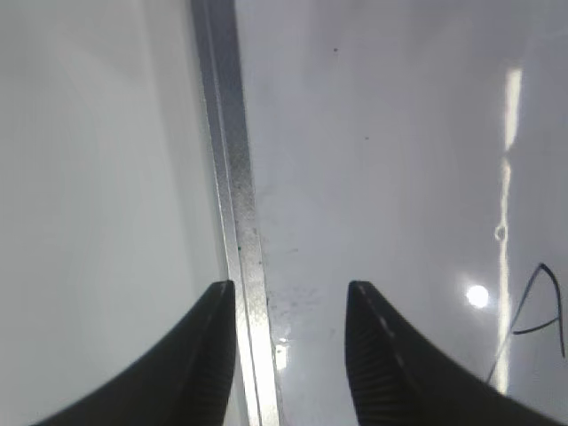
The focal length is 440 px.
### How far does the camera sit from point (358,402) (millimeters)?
106

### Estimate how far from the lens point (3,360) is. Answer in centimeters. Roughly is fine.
19

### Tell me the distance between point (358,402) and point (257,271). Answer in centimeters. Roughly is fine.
10

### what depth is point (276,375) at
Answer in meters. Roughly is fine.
0.23

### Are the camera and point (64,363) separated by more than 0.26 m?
no

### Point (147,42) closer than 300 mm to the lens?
yes

